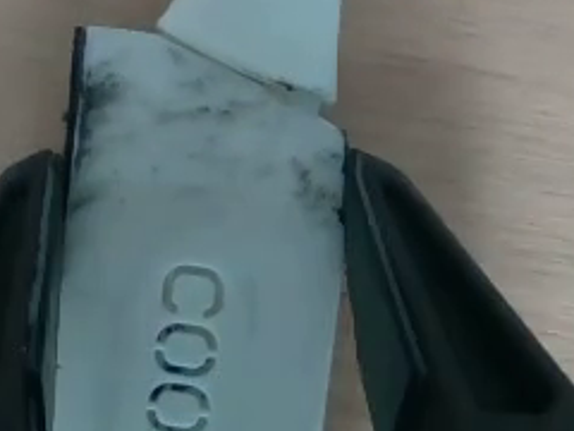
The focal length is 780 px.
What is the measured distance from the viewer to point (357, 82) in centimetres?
14.9

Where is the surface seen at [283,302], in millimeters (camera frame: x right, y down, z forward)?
(-1, 14, 124)

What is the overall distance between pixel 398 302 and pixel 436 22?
0.07 metres

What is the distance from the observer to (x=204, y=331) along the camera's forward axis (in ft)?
0.40

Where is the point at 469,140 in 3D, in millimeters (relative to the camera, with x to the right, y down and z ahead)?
(33, -14, 152)

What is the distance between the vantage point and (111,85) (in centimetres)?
11.9

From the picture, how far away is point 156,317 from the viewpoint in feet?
0.39

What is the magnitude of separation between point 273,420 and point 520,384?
43 mm

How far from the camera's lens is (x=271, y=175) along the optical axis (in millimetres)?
125

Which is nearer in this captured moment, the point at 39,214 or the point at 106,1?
the point at 39,214

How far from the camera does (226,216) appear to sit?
0.12m

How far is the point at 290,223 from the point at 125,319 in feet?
0.10

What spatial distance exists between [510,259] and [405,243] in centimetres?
4.6

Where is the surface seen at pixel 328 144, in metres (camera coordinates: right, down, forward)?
(0.006, -0.011, 0.128)

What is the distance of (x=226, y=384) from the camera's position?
0.399ft

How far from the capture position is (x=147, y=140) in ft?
0.39

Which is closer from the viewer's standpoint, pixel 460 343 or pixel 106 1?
pixel 460 343

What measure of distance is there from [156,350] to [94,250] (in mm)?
18

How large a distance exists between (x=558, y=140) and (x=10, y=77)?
0.337 ft

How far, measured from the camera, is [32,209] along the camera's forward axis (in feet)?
0.35
